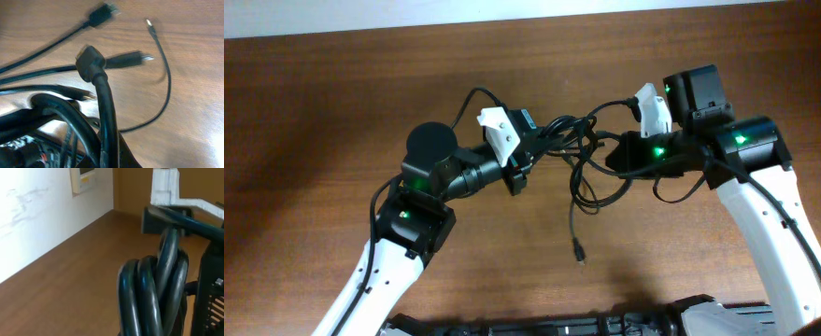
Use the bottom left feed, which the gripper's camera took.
The estimated distance from point (88, 291) to the small control panel at (84, 168) is 15.9 inches.
The actual distance between point (8, 219) and point (46, 285) is close to 7.2 inches.
Comparing point (1, 208) with the small control panel at (84, 168), the nearer to the camera is point (1, 208).
The vector from point (1, 208) to point (130, 178) has a length of 19.7 inches.
The distance from the camera to point (46, 285) comes out to 25.7 inches.
The depth of point (8, 219) is 25.1 inches.
Relative to point (163, 331), point (130, 178) is further back by 34.2 inches.
The picture puts point (74, 185) at a depth of 31.3 inches.
